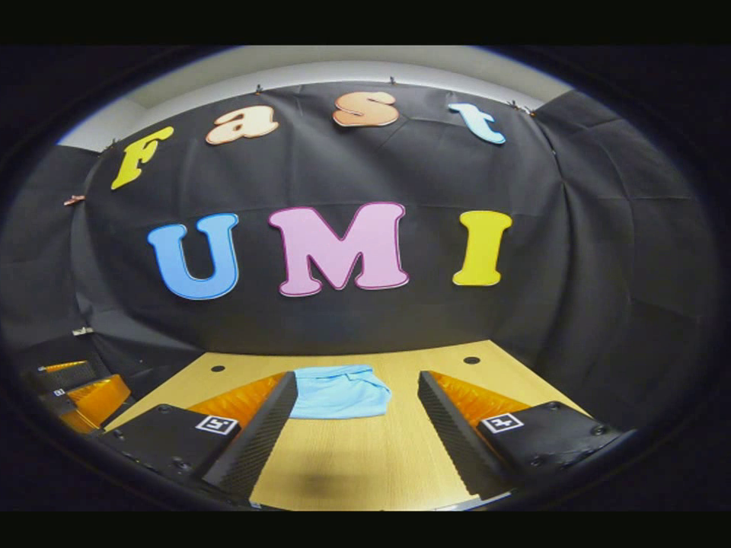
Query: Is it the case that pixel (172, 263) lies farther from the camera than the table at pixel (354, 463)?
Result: yes
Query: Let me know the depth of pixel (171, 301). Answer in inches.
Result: 23.1 in
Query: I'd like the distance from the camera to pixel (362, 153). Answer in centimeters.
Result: 60.6 cm
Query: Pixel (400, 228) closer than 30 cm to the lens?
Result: no
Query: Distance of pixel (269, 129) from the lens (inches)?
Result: 22.1 in
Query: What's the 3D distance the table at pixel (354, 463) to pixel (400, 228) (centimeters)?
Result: 64.4 cm
